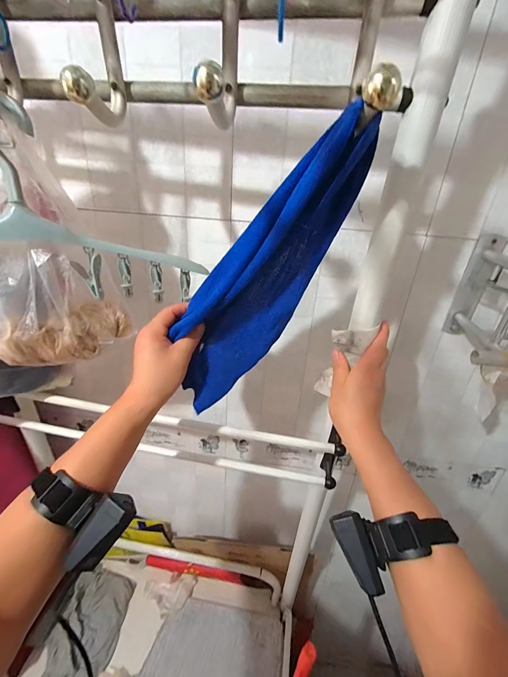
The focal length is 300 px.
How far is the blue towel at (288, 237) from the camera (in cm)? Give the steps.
Endpoints: (380, 129), (181, 383)
True size ≈ 34.0 cm
Size in the image = √((380 − 181)² + (383 − 129)²) = 323 px
Distance from the camera = focal length × true size / size in the image = 300 × 34.0 / 323 = 31.6 cm
